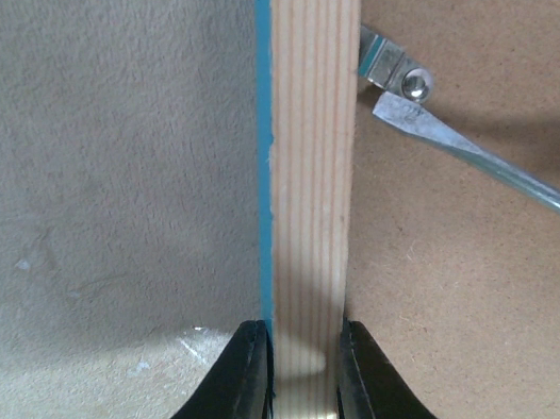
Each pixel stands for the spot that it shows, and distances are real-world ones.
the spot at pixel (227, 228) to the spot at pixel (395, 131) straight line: 4.2 centimeters
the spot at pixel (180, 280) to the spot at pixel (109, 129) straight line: 3.6 centimeters
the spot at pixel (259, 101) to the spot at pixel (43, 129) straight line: 4.2 centimeters
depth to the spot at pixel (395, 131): 8.4 centimeters
